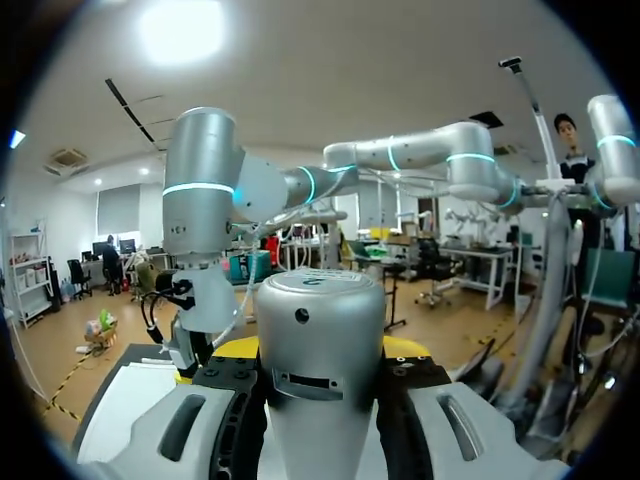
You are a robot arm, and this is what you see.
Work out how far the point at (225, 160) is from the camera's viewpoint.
22.2 cm.
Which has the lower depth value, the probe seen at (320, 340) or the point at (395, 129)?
The probe seen at (320, 340).
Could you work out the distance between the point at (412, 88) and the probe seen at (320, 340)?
264.4 cm.
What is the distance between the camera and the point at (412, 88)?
172.4 cm.
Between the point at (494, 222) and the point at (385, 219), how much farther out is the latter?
260.8 cm.
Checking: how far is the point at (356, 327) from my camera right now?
6.7 cm.
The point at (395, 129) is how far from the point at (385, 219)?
238.0 cm.
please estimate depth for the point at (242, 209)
29.2 cm.
